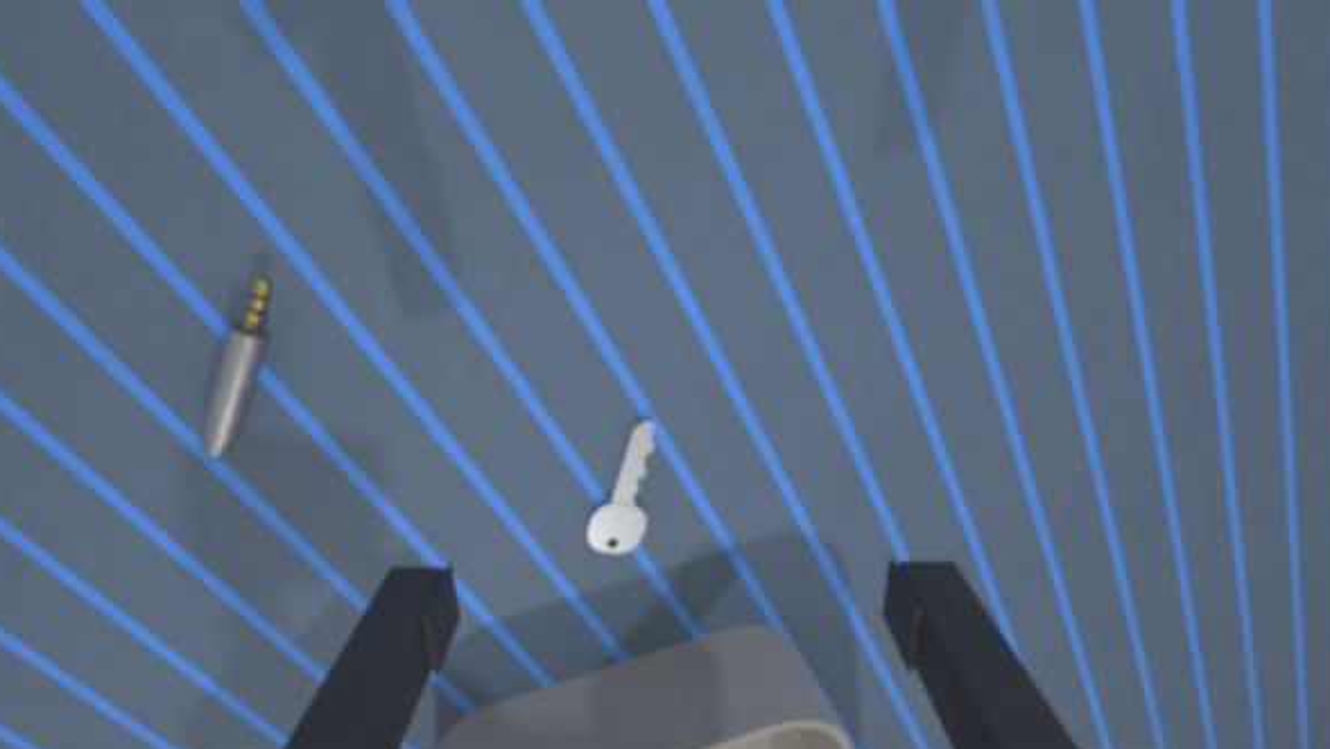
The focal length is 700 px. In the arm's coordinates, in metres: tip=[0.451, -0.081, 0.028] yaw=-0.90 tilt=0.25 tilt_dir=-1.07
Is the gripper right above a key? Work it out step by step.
Key: pixel (620, 503)
Where the gripper would land: (613, 453)
Error right in the image ≈ 0.001 m
Error up in the image ≈ -0.016 m
Image right, in the arm's axes = (cos(yaw), sin(yaw)) = (cos(-0.90), sin(-0.90)) = (0.622, -0.783)
Image up, in the arm's axes = (-sin(yaw), cos(yaw)) = (0.783, 0.622)
Move = error right · image right + error up · image up = 0.001 · (0.622, -0.783) + (-0.016) · (0.783, 0.622) = (-0.012, -0.011) m
Goal = tip + move = (0.451, -0.081) + (-0.012, -0.011) = (0.439, -0.092) m
Length of the move = √((-0.012)² + (-0.011)²) = 0.016 m
Lined up (within 0.02 m)? 0.016 < 0.02, so yes
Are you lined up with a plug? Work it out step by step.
Plug: pixel (236, 376)
Where the gripper would land: (613, 453)
Error right in the image ≈ -0.097 m
Error up in the image ≈ 0.042 m
Image right, in the arm's axes = (cos(yaw), sin(yaw)) = (cos(-0.90), sin(-0.90)) = (0.622, -0.783)
Image up, in the arm's axes = (-sin(yaw), cos(yaw)) = (0.783, 0.622)
Move = error right · image right + error up · image up = -0.097 · (0.622, -0.783) + 0.042 · (0.783, 0.622) = (-0.027, 0.102) m
Goal = tip + move = (0.451, -0.081) + (-0.027, 0.102) = (0.424, 0.021) m
Length of the move = √((-0.027)² + 0.102²) = 0.106 m
Lined up (within 0.02 m)? 0.106 ≥ 0.02, so no
